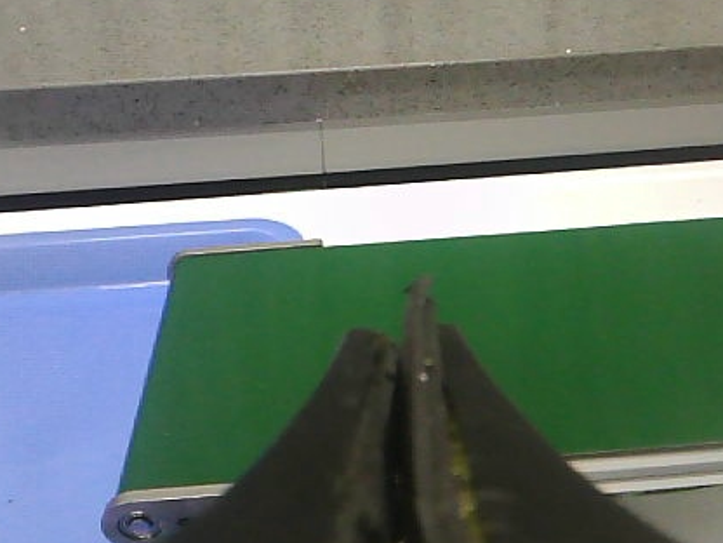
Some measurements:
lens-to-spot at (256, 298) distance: 0.416m
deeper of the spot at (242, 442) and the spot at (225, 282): the spot at (225, 282)
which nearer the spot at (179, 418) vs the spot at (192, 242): the spot at (179, 418)
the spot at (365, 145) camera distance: 0.610m
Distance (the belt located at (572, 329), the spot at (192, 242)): 0.250m
